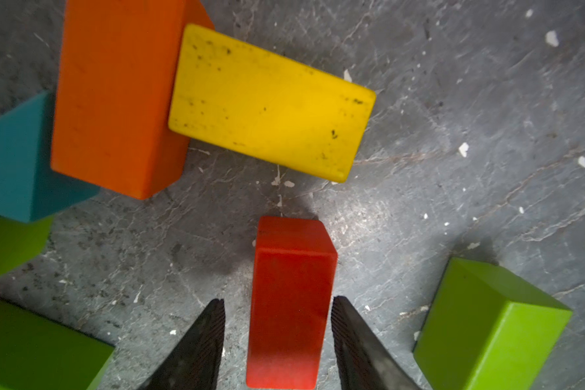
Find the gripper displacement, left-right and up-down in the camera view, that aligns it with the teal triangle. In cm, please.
left: 8 cm and up: 6 cm
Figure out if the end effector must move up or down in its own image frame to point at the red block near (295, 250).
up
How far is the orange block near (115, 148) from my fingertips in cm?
8 cm
